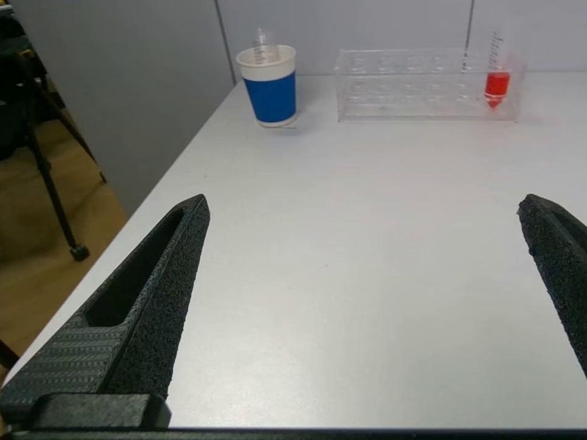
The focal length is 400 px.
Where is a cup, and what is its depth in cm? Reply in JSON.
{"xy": [269, 78], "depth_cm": 51.0}
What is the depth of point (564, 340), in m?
0.28
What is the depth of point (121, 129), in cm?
90.8
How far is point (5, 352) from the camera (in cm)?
116.9
